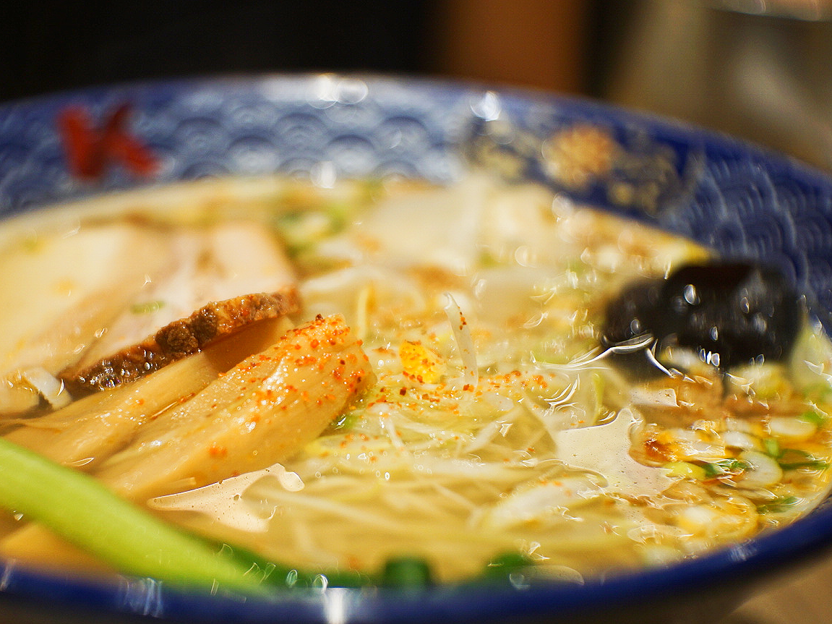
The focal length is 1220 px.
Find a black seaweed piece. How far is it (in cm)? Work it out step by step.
Pixel: (711, 312)
Opposite edges: (606, 312), (800, 312)
Size in the image = 800 − 606 = 194 px
Real size ≈ 3.5 cm
Distance = focal length × real size ÷ size in the image = 1220 × 3.5 ÷ 194 = 22.0 cm
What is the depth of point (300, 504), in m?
0.183
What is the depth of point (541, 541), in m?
0.177
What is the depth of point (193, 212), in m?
0.282
